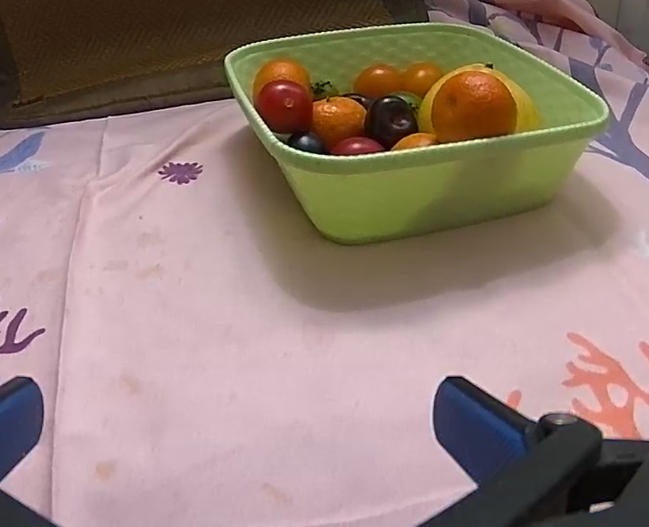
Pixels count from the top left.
depth to point (452, 147): 9.0 in
depth to the bowl at (419, 196): 9.9 in
depth to point (21, 222): 11.6 in
depth to point (184, 281): 10.0 in
depth to point (162, 246): 10.8 in
depth to point (5, 89): 17.6 in
